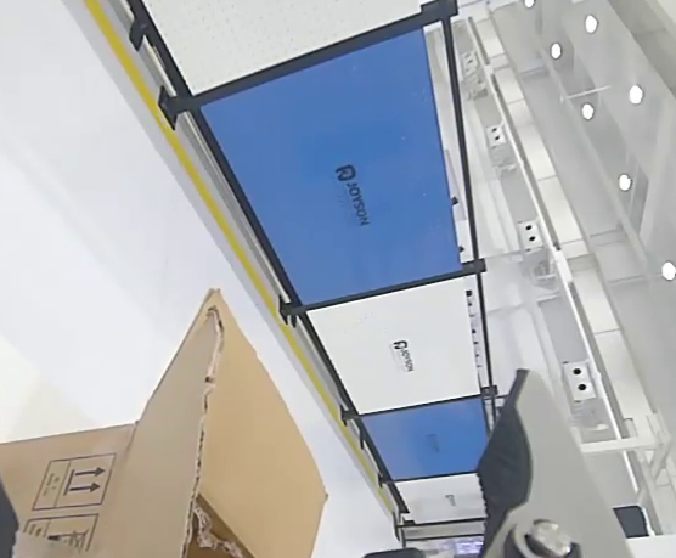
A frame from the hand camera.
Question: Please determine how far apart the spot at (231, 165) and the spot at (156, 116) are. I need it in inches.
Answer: 18 inches

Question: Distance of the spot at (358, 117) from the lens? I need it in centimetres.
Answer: 258 centimetres

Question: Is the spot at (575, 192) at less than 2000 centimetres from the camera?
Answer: yes

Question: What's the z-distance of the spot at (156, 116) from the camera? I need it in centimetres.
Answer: 233 centimetres

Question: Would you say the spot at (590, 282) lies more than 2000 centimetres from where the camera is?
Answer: no

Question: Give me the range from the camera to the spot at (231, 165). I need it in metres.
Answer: 2.70 metres

